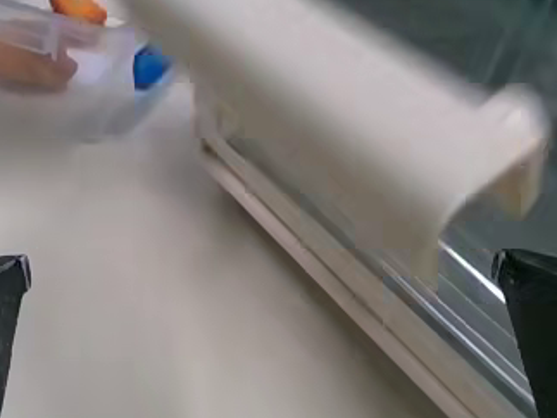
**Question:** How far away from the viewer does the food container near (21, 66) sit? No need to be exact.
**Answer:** 14 inches, roughly.

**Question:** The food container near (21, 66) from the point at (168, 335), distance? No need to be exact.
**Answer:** Close to 7 inches.

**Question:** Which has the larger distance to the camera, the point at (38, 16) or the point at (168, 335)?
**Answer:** the point at (38, 16)

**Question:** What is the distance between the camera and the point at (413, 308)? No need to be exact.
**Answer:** 9 inches, roughly.

